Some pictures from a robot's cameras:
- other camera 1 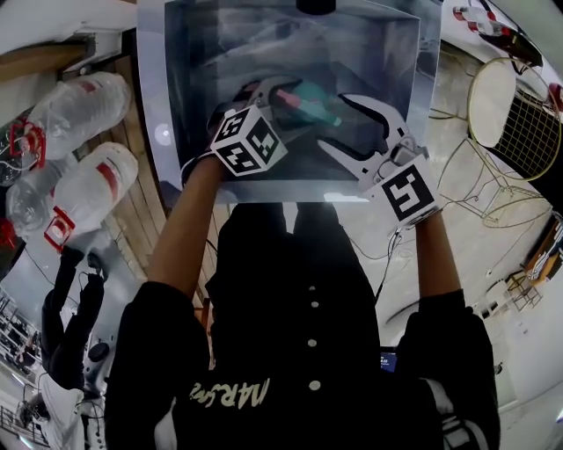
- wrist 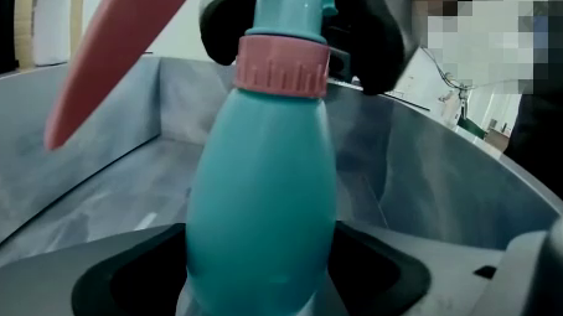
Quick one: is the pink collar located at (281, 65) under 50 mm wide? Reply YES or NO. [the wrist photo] YES
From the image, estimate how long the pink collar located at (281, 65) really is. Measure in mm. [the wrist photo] close to 30 mm
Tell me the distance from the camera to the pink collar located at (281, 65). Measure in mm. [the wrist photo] Looks like 55 mm.
